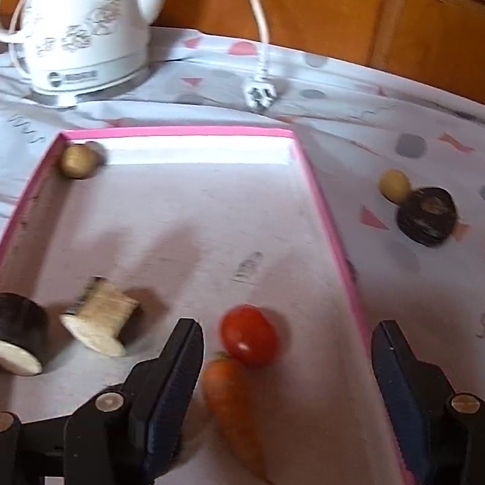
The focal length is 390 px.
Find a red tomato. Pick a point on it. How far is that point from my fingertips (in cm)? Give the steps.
Where the fingertips would meet: pixel (283, 324), depth ≈ 13.1 cm
Red tomato: pixel (250, 335), depth ≈ 16.6 cm
Ahead = object depth - fingertip depth = 16.6 - 13.1 = 3.5 cm
Right of the fingertips ≈ -1.5 cm
Down from the fingertips ≈ 1.5 cm
Total distance = √(ahead² + right² + down²) = √(3.5² + (-1.5)² + 1.5²) = 4.1 cm
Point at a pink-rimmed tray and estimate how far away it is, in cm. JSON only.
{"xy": [278, 226], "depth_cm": 25.6}
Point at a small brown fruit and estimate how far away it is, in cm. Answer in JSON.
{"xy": [80, 160], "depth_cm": 25.6}
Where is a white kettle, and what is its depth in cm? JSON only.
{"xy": [82, 41], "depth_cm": 31.3}
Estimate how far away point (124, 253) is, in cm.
21.9
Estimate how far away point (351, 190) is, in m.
0.302
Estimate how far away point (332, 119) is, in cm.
38.4
